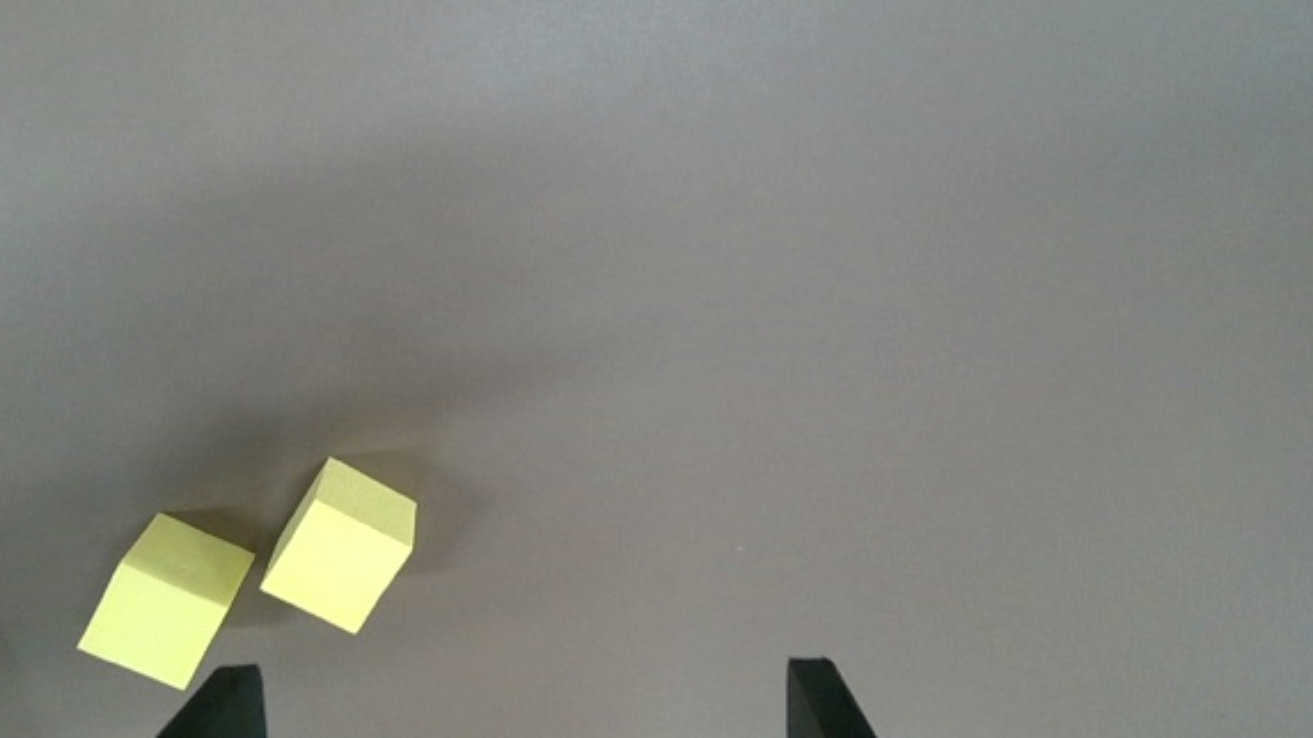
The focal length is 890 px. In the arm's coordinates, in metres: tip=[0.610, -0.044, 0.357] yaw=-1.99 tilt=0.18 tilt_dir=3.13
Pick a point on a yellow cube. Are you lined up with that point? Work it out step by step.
Yellow cube: at (342, 551)
Spot straight below the gripper: (515, 286)
Gap right in the picture ~ -0.098 m
Gap up in the picture ~ -0.132 m
Picture right, in the arm's axes = (cos(yaw), sin(yaw)) = (cos(-1.99), sin(-1.99)) = (-0.407, -0.913)
Picture up, in the arm's axes = (-sin(yaw), cos(yaw)) = (0.913, -0.407)
Move = gap right * picture right + gap up * picture up = -0.098 * (-0.407, -0.913) + (-0.132) * (0.913, -0.407) = (-0.081, 0.143) m
New position = tip + move = (0.610, -0.044) + (-0.081, 0.143) = (0.529, 0.099) m
Length of the move = sqrt((-0.081)**2 + 0.143**2) = 0.164 m
Lined up (within 0.02 m)? 0.164 >= 0.02, so no
